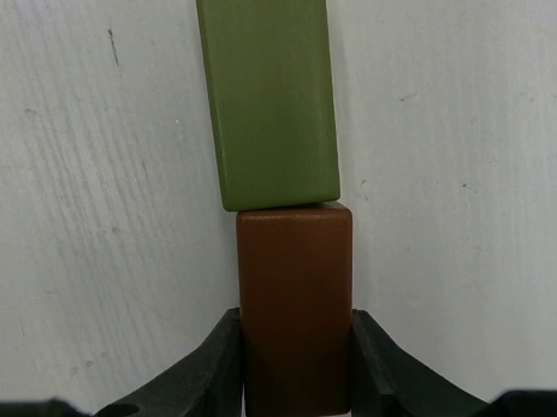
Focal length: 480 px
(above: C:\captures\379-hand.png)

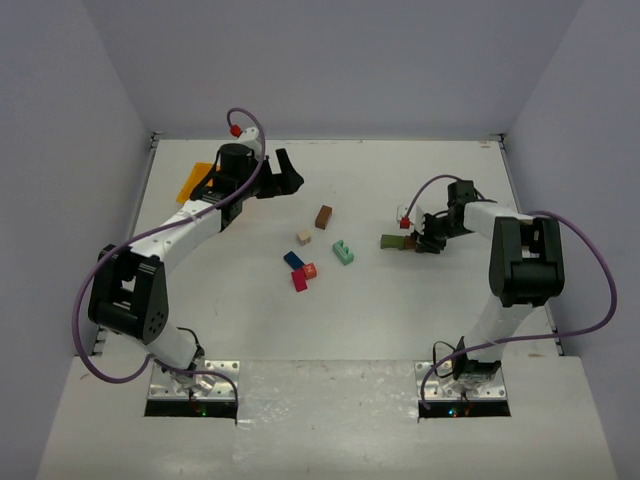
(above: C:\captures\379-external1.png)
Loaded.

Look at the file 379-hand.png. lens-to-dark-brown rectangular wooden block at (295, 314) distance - 0.121m.
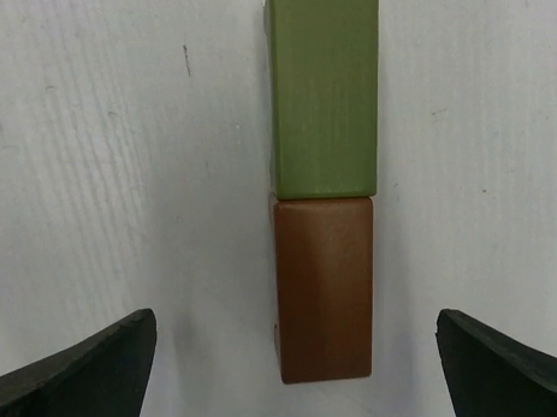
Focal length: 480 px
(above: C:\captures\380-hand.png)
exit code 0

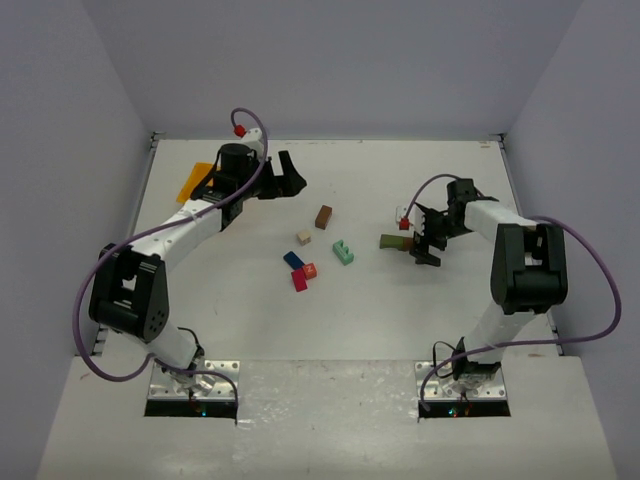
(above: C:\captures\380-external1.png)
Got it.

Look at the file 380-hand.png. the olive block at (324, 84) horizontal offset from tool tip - Right 0.007m.
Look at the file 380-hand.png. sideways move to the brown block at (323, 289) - Right 0.007m.
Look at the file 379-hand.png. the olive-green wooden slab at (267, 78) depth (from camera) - 0.110m.
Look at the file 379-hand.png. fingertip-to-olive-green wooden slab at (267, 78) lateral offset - Left 0.007m.
